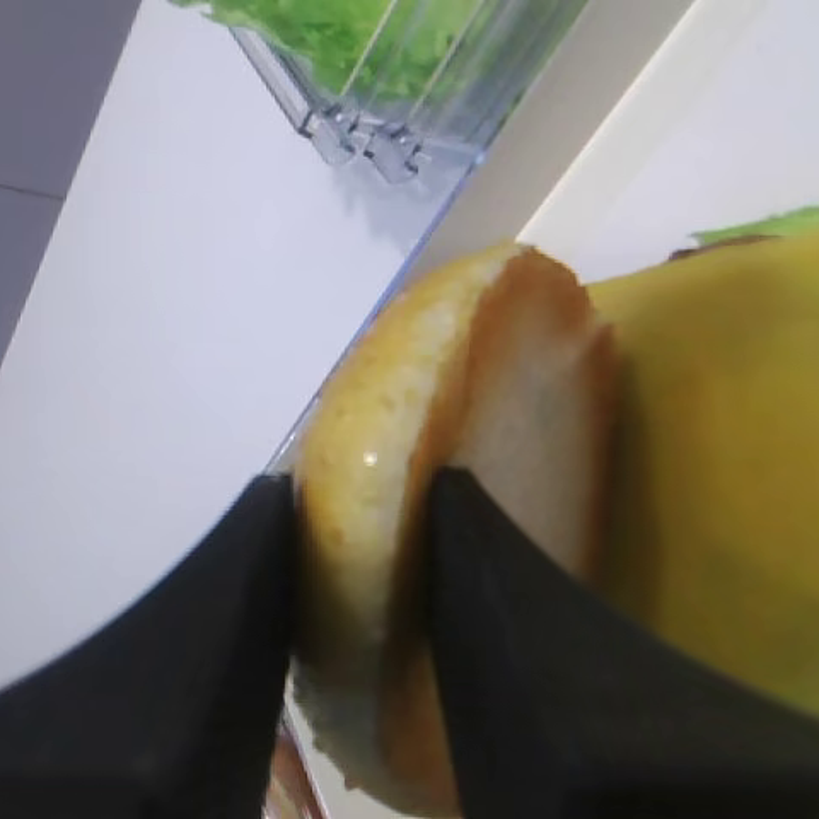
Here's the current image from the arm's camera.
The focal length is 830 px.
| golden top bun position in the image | (x=393, y=427) |
